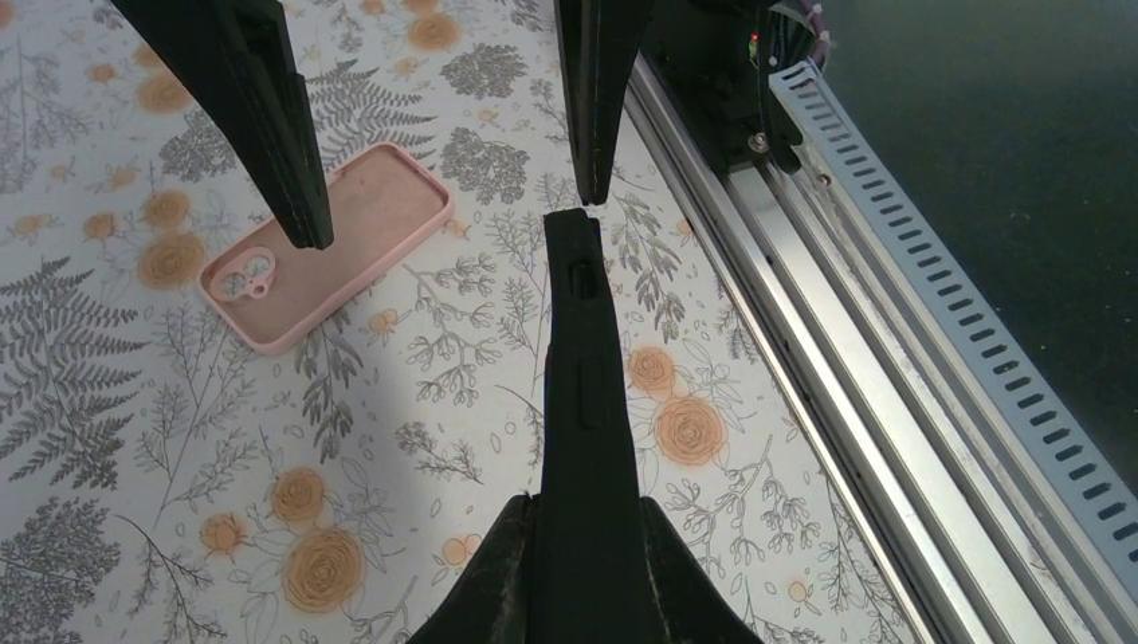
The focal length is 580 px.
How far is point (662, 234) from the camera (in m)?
0.380
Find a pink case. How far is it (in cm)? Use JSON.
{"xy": [274, 287], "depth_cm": 34.9}
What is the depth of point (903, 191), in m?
0.398
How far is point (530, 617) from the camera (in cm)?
6.9
